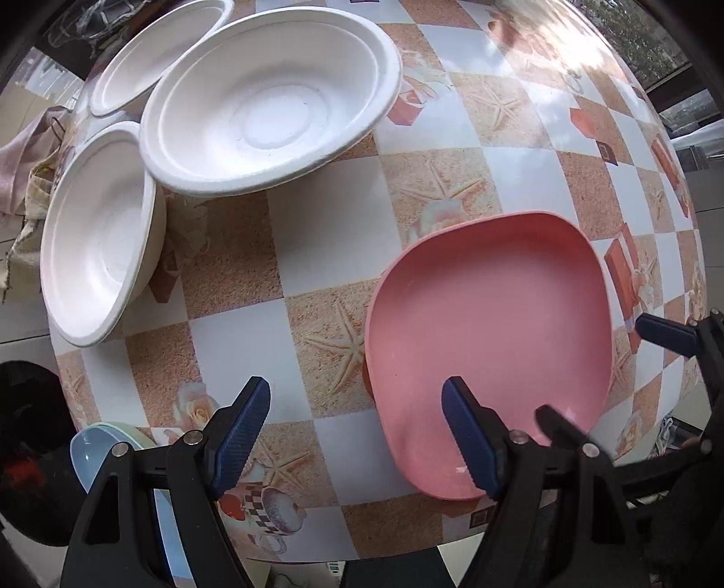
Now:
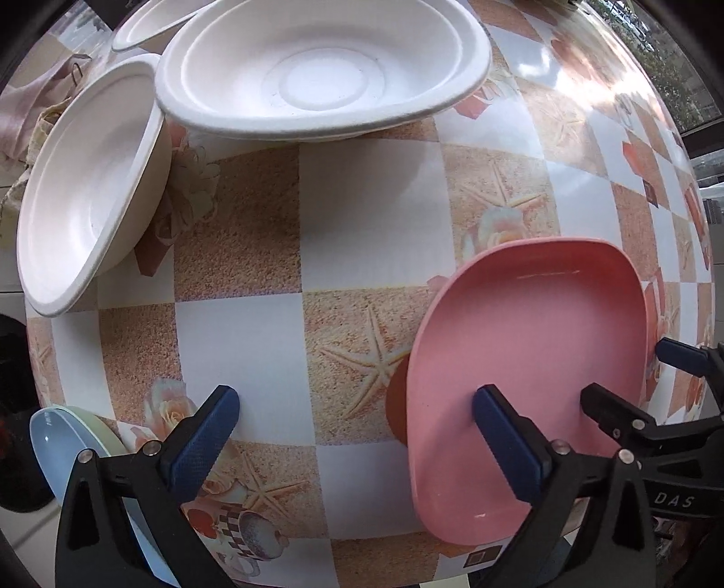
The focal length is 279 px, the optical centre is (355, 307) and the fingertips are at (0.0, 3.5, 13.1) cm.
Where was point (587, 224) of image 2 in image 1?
[532, 196]
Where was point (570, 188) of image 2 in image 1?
[510, 167]
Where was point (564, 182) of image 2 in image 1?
[502, 162]
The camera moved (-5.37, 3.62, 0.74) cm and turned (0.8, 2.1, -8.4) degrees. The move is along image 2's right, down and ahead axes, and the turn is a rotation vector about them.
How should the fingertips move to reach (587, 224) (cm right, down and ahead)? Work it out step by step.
In image 1: (532, 196)
Lens distortion: too large to triangulate
Depth ≈ 13.7 cm
Right of the camera ≈ 16.2 cm
Down from the camera ≈ -5.8 cm
From the fingertips = (right, down, depth) - fingertips = (16.2, -5.8, 13.7) - (0.0, 3.5, 13.1) = (16.2, -9.3, 0.6) cm
If I closed now, would that point be between the fingertips? no
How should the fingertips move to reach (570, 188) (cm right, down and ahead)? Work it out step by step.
In image 1: (510, 167)
Lens distortion: too large to triangulate
Depth ≈ 13.6 cm
Right of the camera ≈ 14.9 cm
Down from the camera ≈ -8.2 cm
From the fingertips = (right, down, depth) - fingertips = (14.9, -8.2, 13.6) - (0.0, 3.5, 13.1) = (14.9, -11.7, 0.5) cm
If I closed now, would that point be between the fingertips? no
